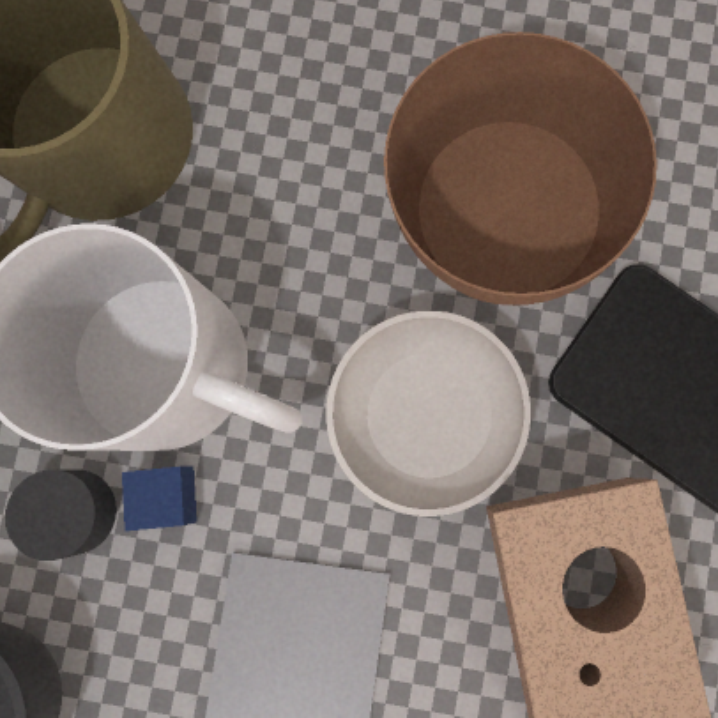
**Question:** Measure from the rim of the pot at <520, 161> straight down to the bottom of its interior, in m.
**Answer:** 0.074

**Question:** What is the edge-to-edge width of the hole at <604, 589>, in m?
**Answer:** 0.030

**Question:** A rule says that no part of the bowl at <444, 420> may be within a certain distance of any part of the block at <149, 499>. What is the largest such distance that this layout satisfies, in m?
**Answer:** 0.063

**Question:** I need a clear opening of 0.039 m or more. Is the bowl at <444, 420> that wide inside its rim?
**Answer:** Yes

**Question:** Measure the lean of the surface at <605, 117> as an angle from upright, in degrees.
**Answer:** 7

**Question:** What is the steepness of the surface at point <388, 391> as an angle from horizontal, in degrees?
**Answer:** 0

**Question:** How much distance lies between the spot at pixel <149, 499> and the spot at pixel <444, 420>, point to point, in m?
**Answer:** 0.126

